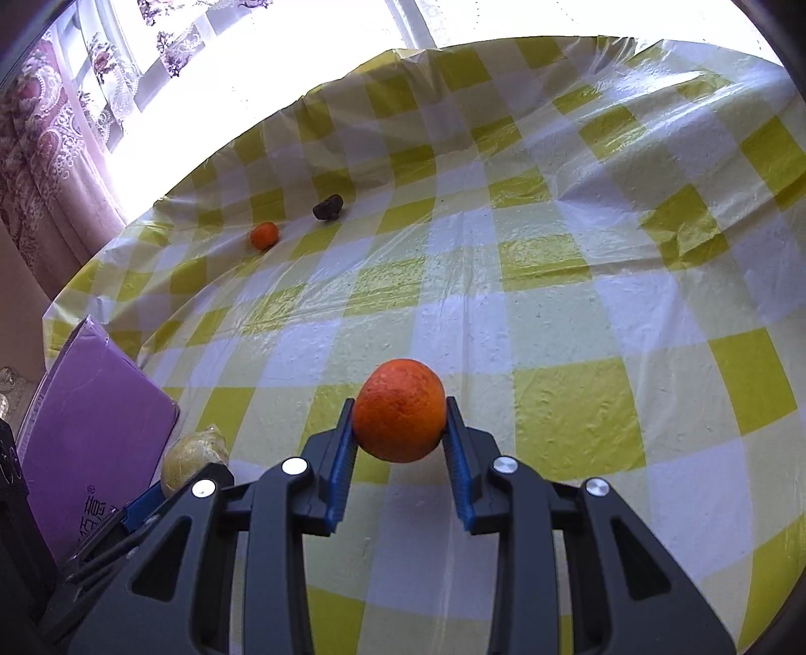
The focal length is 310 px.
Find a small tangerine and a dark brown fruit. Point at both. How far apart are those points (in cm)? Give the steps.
Small tangerine: pixel (264, 235), depth ≈ 37.6 cm
Dark brown fruit: pixel (328, 207), depth ≈ 34.9 cm
Difference in the image plane ≈ 9.7 cm
Depth difference = 37.6 − 34.9 = 2.7 cm
Straight-line distance = √(difference in the image plane² + depth difference²) = √(9.7² + 2.7²) = 10.1 cm
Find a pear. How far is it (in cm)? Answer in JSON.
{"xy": [193, 455], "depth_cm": 12.4}
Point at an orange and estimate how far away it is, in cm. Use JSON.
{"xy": [400, 409], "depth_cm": 9.6}
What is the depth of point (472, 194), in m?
0.28
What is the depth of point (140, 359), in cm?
33.3
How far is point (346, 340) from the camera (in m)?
0.20
